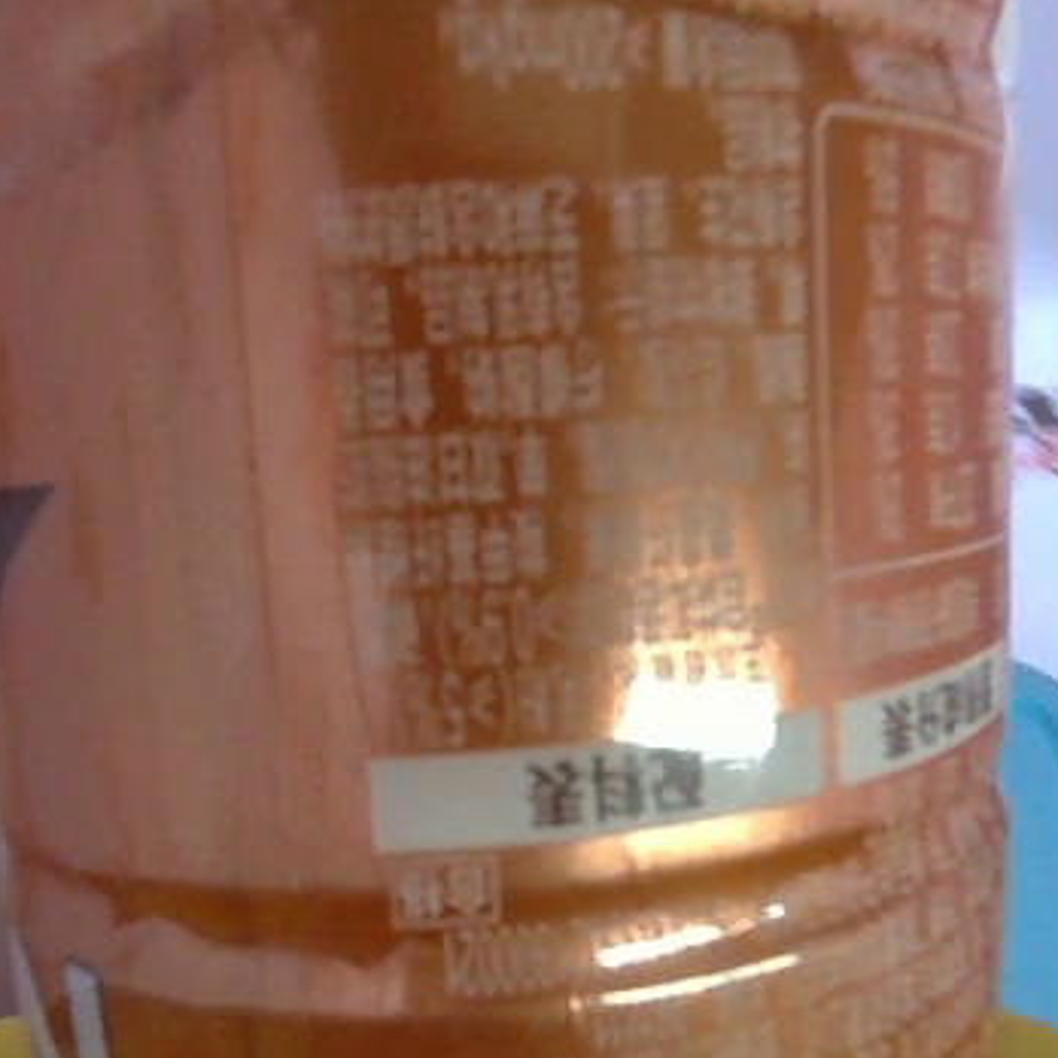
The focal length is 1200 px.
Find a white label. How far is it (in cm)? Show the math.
Position in the image: (548, 791)
Edge pixels: (375, 811), (823, 761)
Apparent size = √((823 - 375)² + (811 - 761)²) = 451 px
True size ≈ 2.1 cm
Distance = focal length × true size / apparent size = 1200 × 2.1 / 451 = 5.6 cm
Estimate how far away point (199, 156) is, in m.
0.05
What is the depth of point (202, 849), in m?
0.05
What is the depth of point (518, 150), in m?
0.05
